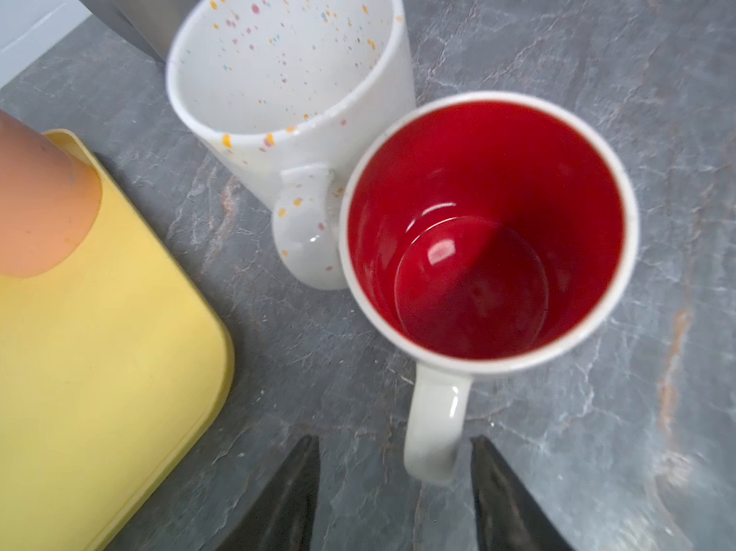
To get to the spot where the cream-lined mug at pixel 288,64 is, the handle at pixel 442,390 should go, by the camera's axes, 2.6 inches left, 5.0 inches up and 2.9 inches forward.
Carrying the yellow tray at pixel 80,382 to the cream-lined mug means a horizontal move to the right in the frame.
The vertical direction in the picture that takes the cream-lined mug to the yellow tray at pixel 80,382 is down.
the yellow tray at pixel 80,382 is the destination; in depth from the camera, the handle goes farther
